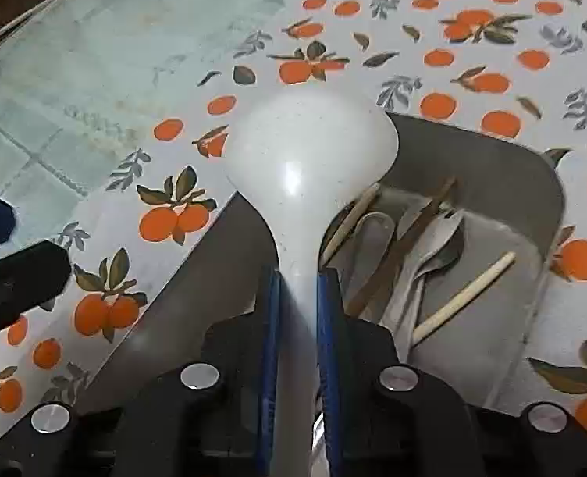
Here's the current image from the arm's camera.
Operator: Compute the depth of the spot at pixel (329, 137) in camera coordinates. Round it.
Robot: roughly 13 cm
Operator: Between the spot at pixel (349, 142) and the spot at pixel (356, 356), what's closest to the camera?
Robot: the spot at pixel (356, 356)
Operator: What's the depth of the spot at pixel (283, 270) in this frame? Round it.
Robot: roughly 12 cm
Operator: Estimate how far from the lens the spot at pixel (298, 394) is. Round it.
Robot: roughly 12 cm
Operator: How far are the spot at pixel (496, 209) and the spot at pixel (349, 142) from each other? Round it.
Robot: roughly 10 cm
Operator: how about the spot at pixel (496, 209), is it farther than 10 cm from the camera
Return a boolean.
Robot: true
